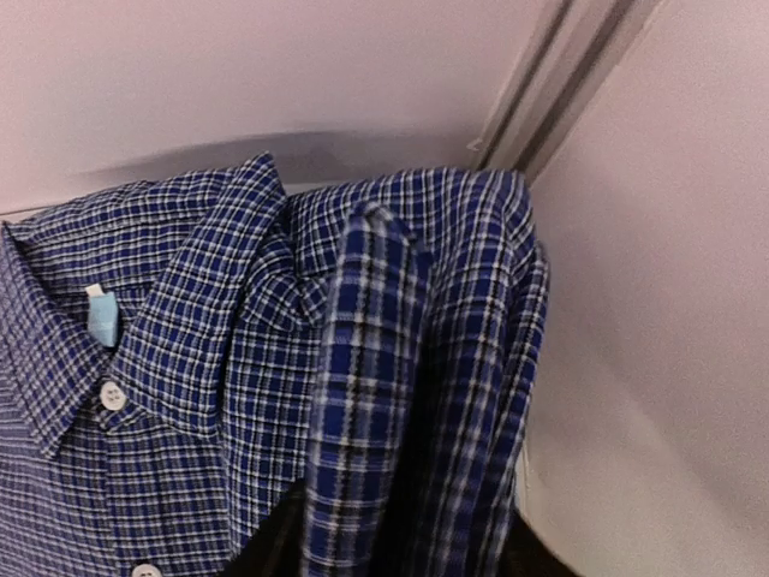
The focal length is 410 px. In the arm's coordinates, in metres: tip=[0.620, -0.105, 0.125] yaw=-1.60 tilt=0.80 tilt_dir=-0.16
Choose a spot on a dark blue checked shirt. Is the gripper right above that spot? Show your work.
Dark blue checked shirt: pixel (340, 335)
Where the gripper would land: (392, 496)
Offset right in the picture ≈ -0.013 m
Offset up in the picture ≈ 0.031 m
Picture right, in the arm's axes = (cos(yaw), sin(yaw)) = (cos(-1.60), sin(-1.60)) = (-0.029, -1.000)
Picture up, in the arm's axes = (-sin(yaw), cos(yaw)) = (1.000, -0.029)
Move = offset right · picture right + offset up · picture up = -0.013 · (-0.029, -1.000) + 0.031 · (1.000, -0.029) = (0.031, 0.012) m
New position = tip + move = (0.620, -0.105) + (0.031, 0.012) = (0.651, -0.093) m
Length of the move = √(0.031² + 0.012²) = 0.033 m
Lined up (within 0.02 m)? 0.033 ≥ 0.02, so no
